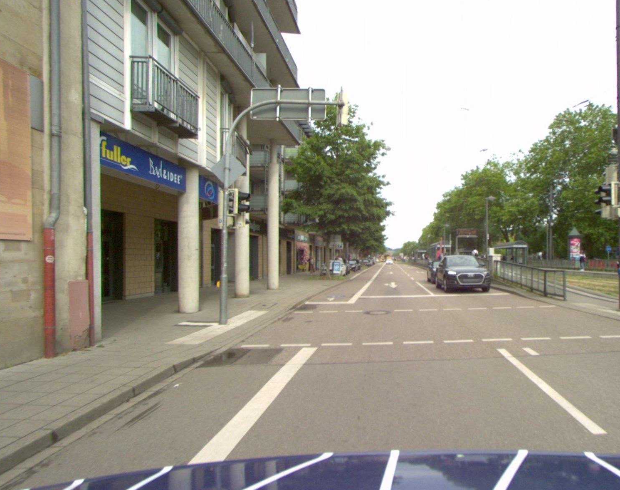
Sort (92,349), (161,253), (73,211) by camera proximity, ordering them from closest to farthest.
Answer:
(73,211) → (92,349) → (161,253)

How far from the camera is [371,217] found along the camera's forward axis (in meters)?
26.6

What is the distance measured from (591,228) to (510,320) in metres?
45.0

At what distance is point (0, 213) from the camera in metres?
5.70

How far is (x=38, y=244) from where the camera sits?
6.13m

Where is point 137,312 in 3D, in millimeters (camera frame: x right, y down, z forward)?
(-4739, 1970, 12286)

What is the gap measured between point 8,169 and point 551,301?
42.7 ft

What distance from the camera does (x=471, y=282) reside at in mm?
14073

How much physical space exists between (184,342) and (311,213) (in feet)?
62.5

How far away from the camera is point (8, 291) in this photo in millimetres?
5791

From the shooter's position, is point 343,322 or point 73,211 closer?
point 73,211

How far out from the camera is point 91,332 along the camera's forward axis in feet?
23.9

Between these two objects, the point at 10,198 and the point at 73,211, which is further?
the point at 73,211

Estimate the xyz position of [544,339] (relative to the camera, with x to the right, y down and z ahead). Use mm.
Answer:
(4460, 1794, 6341)

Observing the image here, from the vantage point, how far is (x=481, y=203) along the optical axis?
5691 centimetres

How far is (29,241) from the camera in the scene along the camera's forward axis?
6.07 metres

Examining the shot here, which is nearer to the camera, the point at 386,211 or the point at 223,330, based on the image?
the point at 223,330

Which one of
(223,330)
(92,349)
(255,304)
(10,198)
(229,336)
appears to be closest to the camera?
(10,198)

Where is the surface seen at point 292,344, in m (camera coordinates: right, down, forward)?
(-0.25, 1.90, 7.41)

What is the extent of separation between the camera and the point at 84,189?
709 cm

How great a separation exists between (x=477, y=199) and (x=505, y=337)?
56.3m

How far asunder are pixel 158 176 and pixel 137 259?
6097 millimetres

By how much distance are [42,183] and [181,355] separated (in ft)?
10.4
